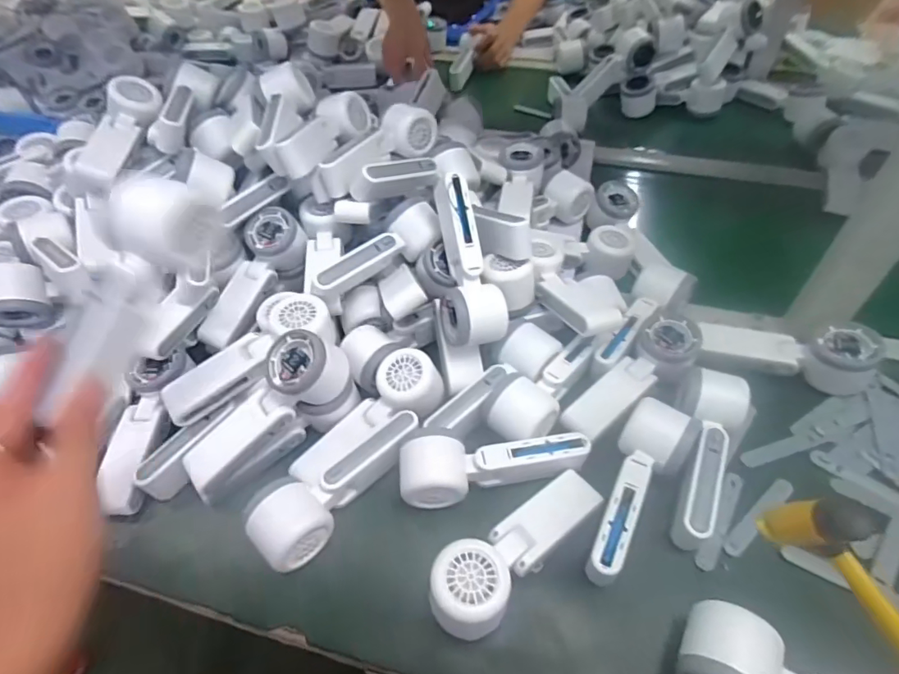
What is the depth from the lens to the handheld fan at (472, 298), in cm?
49.3
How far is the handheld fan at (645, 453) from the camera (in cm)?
42.0
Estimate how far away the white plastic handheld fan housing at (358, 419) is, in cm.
48.0
